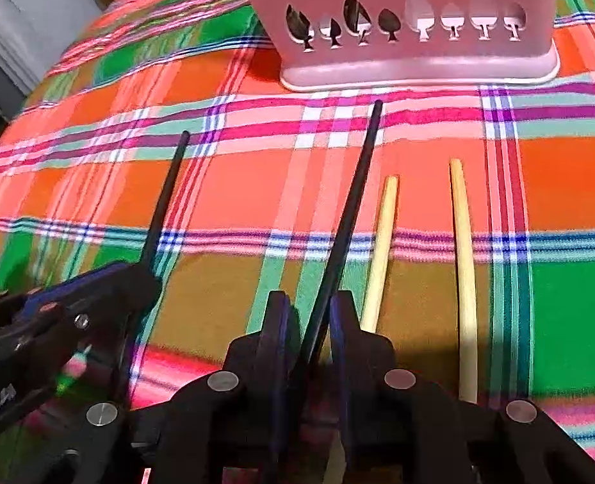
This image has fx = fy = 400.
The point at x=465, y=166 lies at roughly 136 millimetres from the camera.
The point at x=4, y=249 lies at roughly 225 millimetres from the camera.
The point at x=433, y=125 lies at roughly 149 millimetres from the camera.
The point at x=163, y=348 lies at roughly 145 millimetres from the camera.
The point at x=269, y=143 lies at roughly 176 millimetres from the camera.
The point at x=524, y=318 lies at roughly 105 millimetres from the camera.
